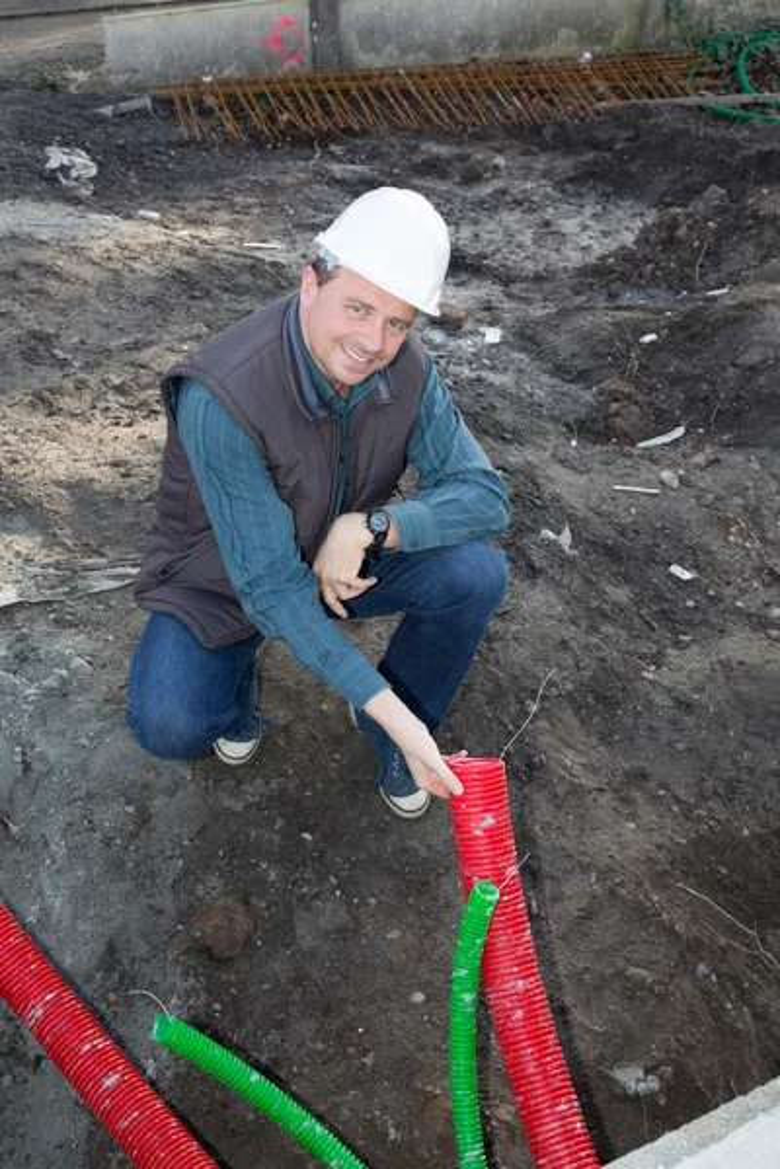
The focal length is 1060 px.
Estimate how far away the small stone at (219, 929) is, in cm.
252.0
